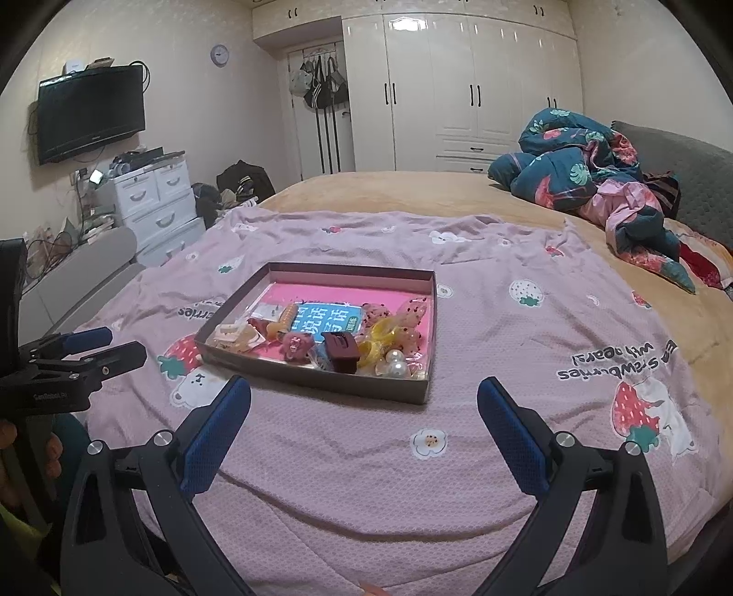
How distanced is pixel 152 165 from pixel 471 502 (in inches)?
69.77

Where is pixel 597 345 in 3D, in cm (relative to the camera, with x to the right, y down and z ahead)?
(33.5, 6.4, 29.6)

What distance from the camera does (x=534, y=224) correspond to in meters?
0.759

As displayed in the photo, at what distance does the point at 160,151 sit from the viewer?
46.76 inches

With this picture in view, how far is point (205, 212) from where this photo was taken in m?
1.553

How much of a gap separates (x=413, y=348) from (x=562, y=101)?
3.053m

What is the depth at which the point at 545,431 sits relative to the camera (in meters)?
0.069

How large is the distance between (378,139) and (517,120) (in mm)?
1388

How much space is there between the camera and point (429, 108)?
212.3 cm

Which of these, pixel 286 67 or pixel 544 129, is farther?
pixel 286 67

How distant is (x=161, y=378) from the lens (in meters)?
0.300

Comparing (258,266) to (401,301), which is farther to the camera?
(258,266)

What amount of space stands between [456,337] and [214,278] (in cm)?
47.8

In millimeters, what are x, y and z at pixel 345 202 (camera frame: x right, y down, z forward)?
(-70, -373, 1018)

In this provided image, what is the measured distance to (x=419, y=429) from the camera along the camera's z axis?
0.815ft

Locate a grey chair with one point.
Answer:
(69, 275)

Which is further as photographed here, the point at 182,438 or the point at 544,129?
the point at 544,129

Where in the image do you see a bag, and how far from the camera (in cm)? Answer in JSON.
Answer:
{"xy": [378, 342], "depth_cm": 31.2}

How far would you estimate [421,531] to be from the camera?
6.26 inches
